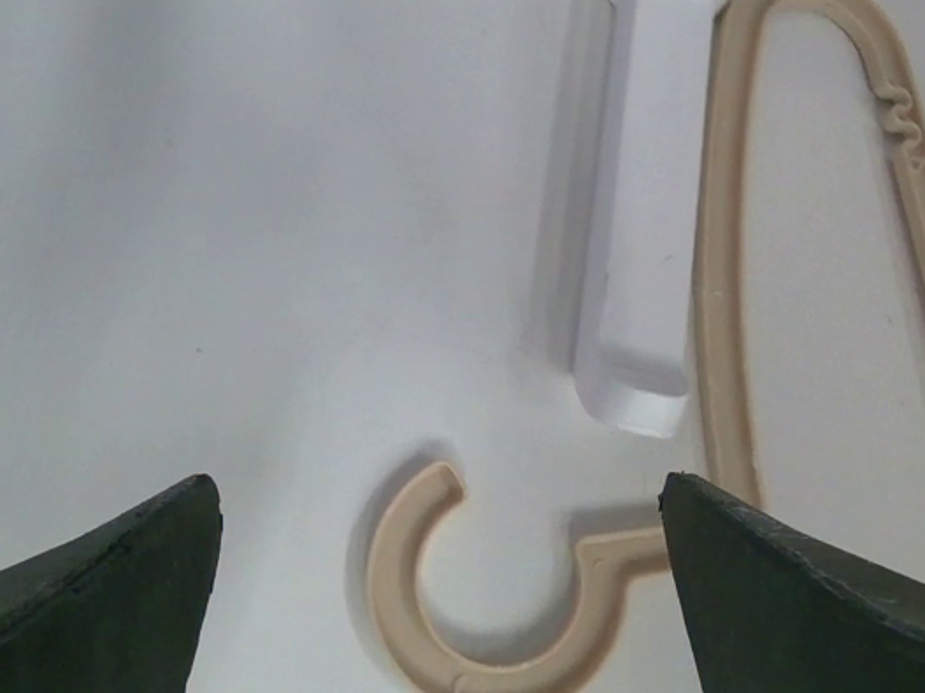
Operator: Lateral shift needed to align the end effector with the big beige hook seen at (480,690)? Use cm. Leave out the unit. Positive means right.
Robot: 1.0
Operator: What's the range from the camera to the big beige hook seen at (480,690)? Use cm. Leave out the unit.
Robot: 21.9
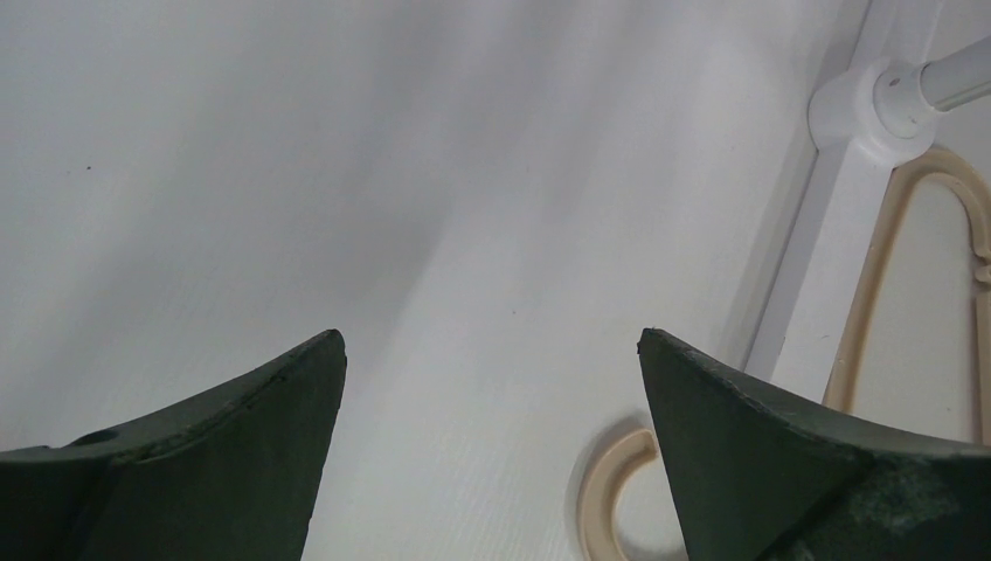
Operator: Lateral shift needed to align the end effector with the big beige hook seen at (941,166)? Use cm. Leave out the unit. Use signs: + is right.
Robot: 25.7
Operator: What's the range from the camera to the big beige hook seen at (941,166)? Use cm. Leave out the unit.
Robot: 28.7
